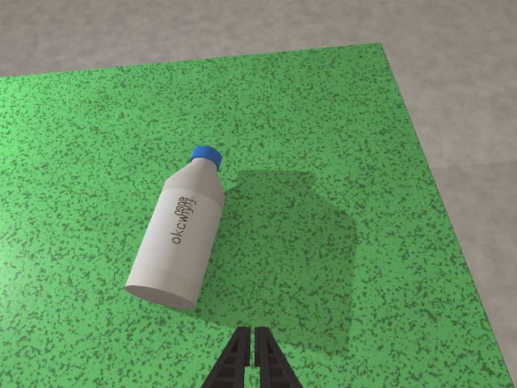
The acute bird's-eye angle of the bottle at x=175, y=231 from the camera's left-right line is 79 degrees.
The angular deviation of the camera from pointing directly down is 31 degrees.
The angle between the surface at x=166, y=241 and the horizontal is 0 degrees.
